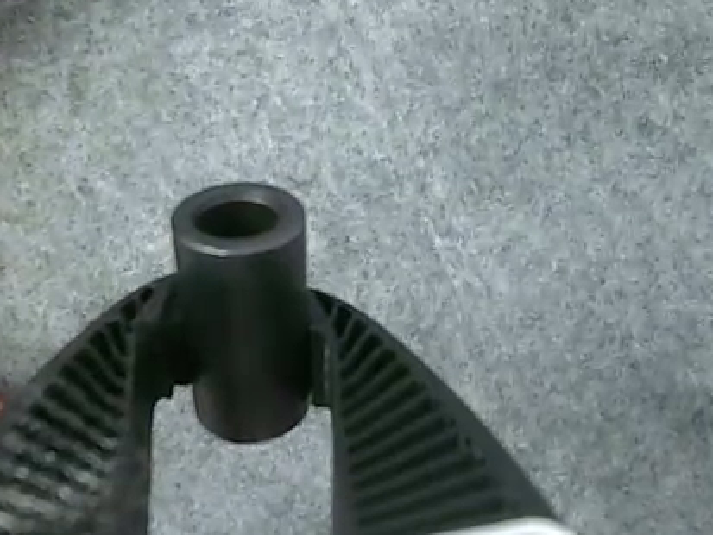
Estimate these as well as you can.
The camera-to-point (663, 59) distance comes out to 23.3 cm.
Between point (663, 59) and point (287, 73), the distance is 11.0 cm.
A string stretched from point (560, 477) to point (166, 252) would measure 13.5 cm.
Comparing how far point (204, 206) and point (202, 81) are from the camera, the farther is point (202, 81).
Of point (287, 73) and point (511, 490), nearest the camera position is point (511, 490).
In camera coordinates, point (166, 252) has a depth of 23.6 cm.
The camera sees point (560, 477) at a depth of 24.4 cm.
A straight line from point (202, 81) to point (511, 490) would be 17.6 cm long.
